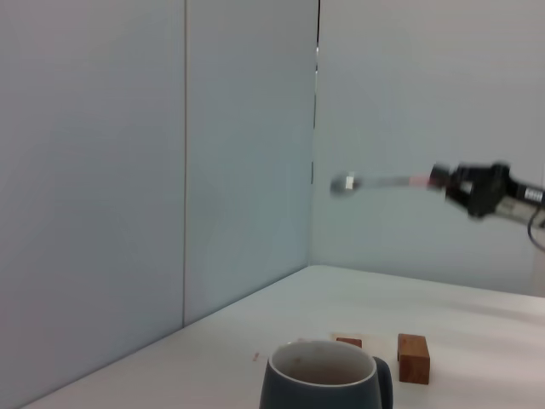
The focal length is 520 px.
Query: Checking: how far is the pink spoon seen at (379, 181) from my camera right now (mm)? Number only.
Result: 983
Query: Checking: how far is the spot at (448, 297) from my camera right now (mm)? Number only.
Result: 834
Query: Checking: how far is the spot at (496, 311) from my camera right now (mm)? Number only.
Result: 775
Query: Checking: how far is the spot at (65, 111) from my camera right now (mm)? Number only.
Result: 498
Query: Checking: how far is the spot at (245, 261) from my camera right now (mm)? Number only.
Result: 817
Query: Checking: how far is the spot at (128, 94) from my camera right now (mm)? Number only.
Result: 569
